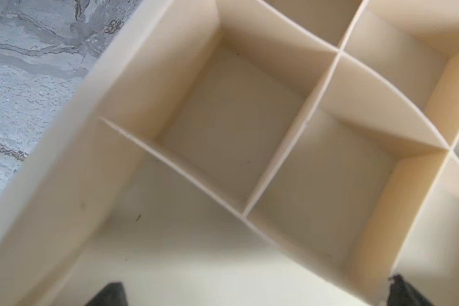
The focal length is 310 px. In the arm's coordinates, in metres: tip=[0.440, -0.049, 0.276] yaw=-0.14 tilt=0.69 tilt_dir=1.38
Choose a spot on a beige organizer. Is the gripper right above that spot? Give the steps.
Beige organizer: at (330, 72)
Spot straight below the gripper: (257, 275)
Offset right in the image ~ 0.024 m
Offset up in the image ~ 0.068 m
Image right, in the arm's axes = (cos(yaw), sin(yaw)) = (cos(-0.14), sin(-0.14)) = (0.990, -0.140)
Image up, in the arm's axes = (-sin(yaw), cos(yaw)) = (0.140, 0.990)
Move = offset right * image right + offset up * image up = 0.024 * (0.990, -0.140) + 0.068 * (0.140, 0.990) = (0.033, 0.064) m
Target = tip + move = (0.440, -0.049) + (0.033, 0.064) = (0.473, 0.015) m
Length of the move = sqrt(0.033**2 + 0.064**2) = 0.072 m
Lined up (within 0.02 m)? 0.072 >= 0.02, so no
